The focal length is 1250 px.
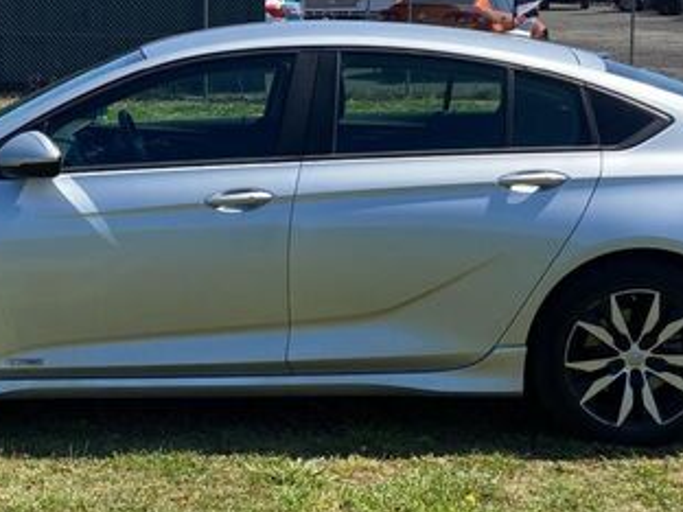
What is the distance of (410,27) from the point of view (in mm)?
4917

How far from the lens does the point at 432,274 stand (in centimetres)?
444

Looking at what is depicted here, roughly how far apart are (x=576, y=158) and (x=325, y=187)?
910 mm

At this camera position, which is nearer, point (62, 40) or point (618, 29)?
point (62, 40)

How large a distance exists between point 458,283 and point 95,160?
137cm

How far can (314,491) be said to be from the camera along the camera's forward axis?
4.09m

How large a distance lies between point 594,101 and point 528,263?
67 cm

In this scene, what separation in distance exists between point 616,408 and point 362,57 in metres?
1.56

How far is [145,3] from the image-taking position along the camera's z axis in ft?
61.7

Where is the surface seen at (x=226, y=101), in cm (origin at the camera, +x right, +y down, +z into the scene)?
(-43, -58, 465)

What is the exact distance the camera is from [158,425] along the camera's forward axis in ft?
15.3

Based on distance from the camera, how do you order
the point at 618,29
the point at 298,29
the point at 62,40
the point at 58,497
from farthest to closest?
1. the point at 618,29
2. the point at 62,40
3. the point at 298,29
4. the point at 58,497

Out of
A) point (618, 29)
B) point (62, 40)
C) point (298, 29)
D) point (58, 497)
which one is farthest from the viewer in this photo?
point (618, 29)

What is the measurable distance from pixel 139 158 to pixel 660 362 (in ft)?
6.58

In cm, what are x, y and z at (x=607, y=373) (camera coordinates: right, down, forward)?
(95, 42, 455)

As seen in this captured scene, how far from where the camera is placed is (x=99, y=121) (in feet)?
14.7

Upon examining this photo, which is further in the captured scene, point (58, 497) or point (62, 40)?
point (62, 40)

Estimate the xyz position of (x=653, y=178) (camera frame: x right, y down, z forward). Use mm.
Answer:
(1099, -276, 4499)

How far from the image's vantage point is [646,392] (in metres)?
4.56

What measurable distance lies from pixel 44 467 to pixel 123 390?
40 centimetres

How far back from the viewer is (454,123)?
15.1ft

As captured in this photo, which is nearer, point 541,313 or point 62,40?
point 541,313

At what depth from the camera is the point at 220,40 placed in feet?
15.2
